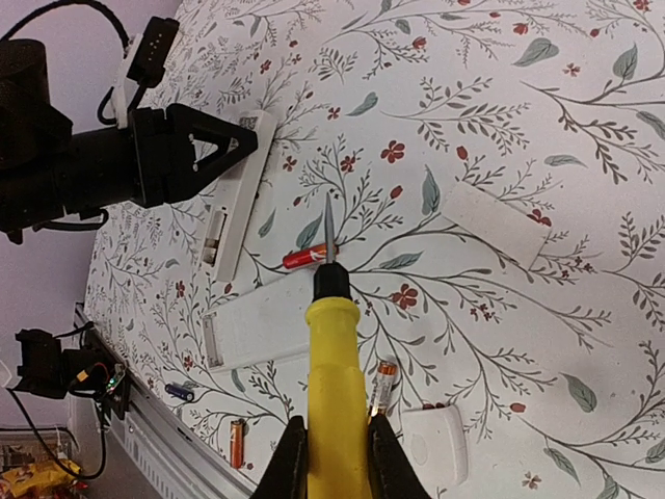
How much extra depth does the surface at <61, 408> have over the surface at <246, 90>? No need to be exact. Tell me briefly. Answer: The gap is 20 cm.
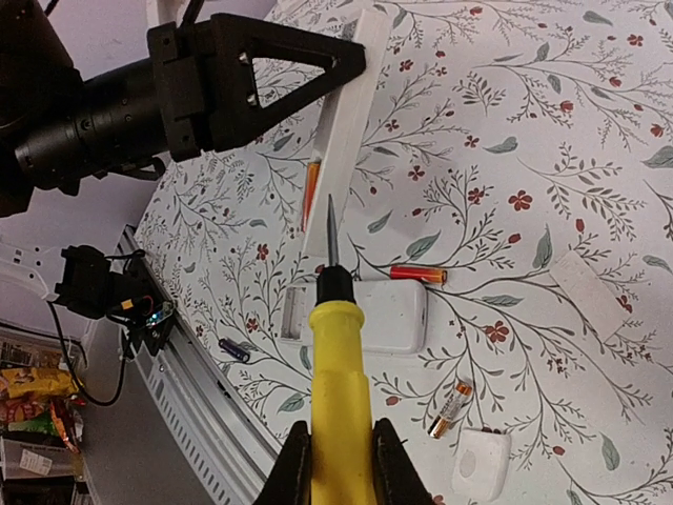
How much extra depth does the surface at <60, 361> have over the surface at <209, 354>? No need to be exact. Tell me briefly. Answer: The gap is 23 cm.
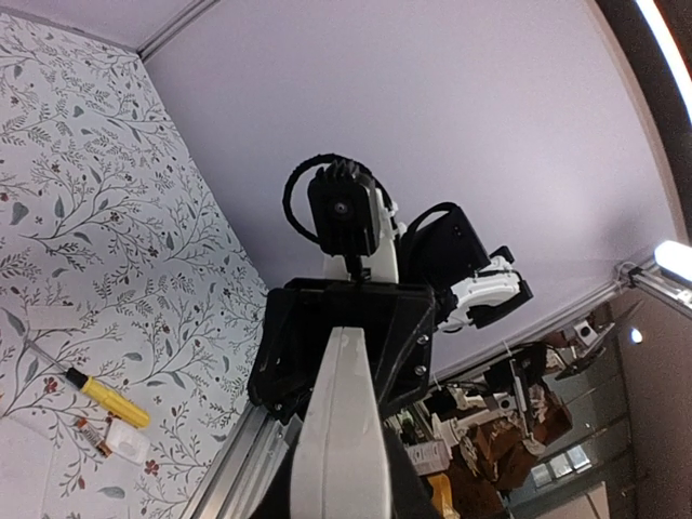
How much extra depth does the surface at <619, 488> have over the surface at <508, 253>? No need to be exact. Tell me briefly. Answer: The gap is 295 cm.
